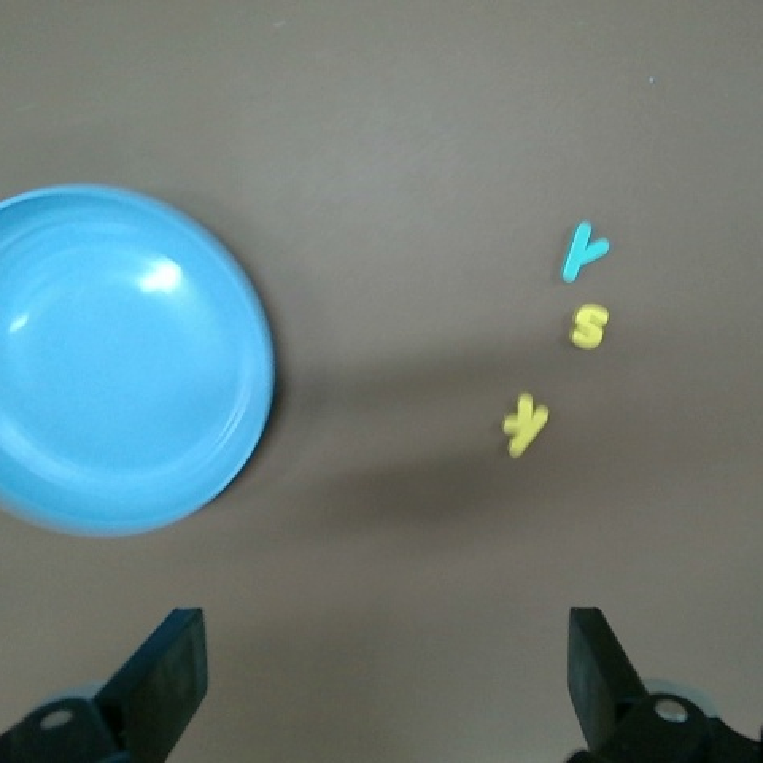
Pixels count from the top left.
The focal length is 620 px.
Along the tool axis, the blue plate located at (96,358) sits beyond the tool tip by 0.206 meters.
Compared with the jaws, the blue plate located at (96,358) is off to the left.
